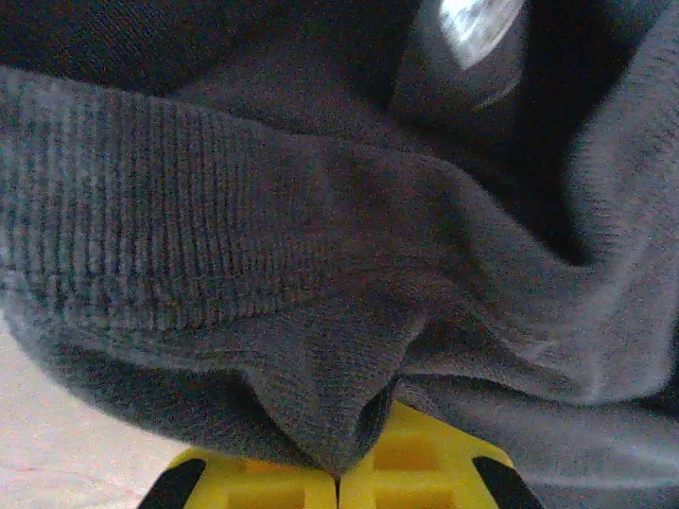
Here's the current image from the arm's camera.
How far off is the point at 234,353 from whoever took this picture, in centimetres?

About 6.3 cm

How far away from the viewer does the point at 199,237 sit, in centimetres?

About 6.0 cm

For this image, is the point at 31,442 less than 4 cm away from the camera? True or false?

False

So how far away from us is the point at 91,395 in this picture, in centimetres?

About 5.8 cm

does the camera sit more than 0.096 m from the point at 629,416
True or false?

True

